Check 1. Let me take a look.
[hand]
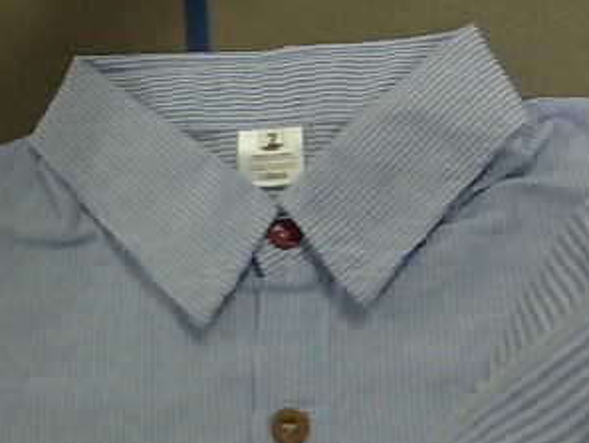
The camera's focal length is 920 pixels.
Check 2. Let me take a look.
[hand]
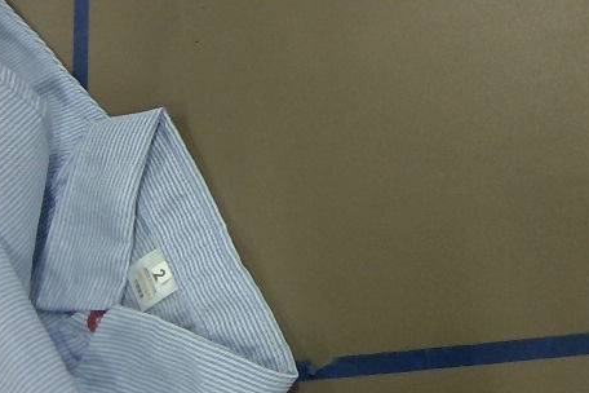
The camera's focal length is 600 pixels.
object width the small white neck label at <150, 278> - 2.4 centimeters
